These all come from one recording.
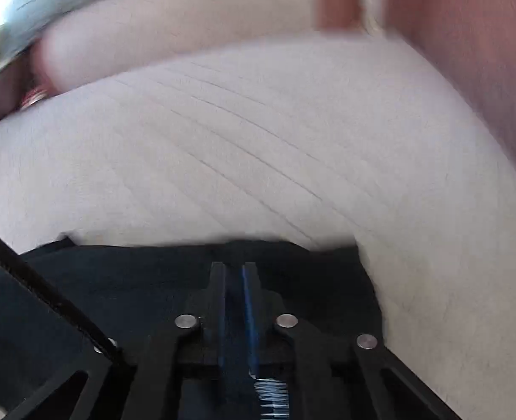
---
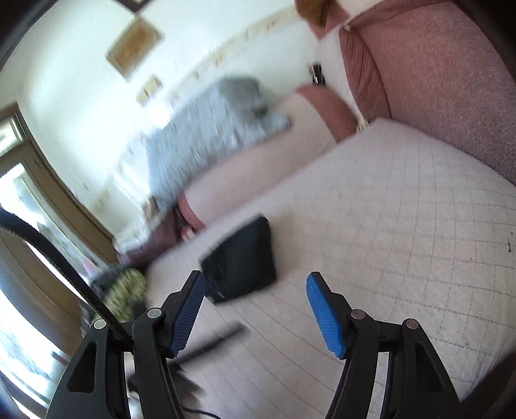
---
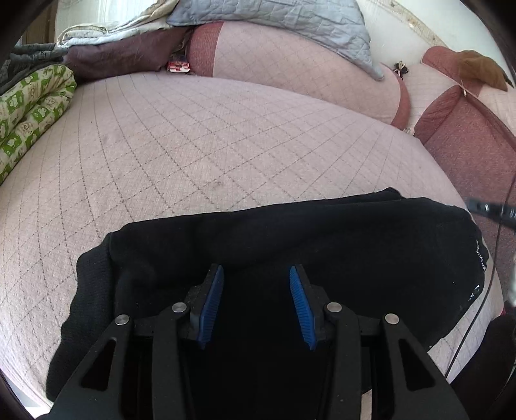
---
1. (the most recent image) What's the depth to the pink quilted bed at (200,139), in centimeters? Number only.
22.6
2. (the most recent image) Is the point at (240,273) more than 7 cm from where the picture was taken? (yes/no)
yes
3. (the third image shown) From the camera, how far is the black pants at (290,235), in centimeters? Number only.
13.6
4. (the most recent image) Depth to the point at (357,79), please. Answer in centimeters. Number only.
44.9
